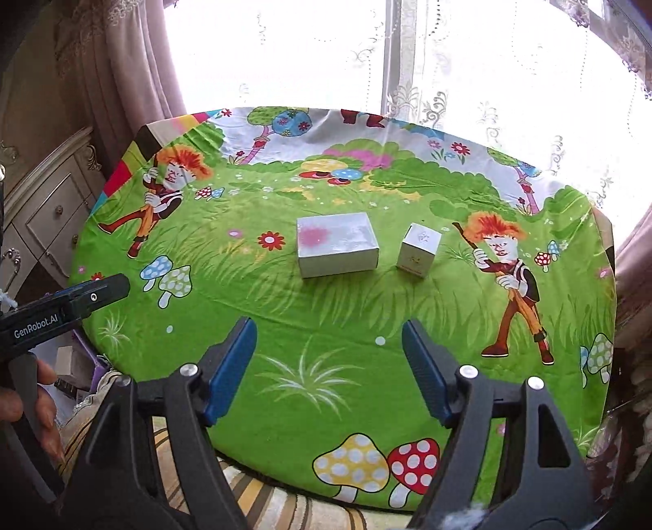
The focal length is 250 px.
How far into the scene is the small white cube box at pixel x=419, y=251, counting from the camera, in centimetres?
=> 26.1 centimetres
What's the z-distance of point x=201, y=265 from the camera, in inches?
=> 11.6 inches
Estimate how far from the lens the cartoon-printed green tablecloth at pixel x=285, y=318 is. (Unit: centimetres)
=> 25.0 centimetres
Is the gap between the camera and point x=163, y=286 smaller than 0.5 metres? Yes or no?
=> yes
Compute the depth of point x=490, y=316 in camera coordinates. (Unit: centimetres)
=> 24.2 centimetres
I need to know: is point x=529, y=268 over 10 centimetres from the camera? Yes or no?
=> yes
